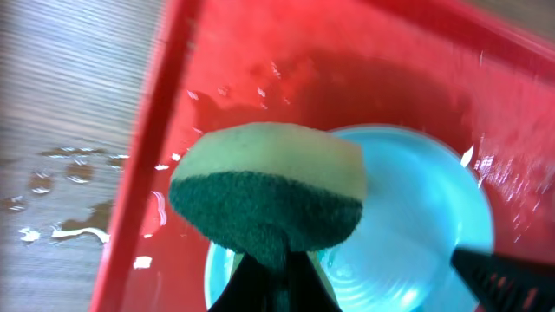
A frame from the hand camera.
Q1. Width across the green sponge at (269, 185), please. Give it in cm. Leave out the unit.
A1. 5.3

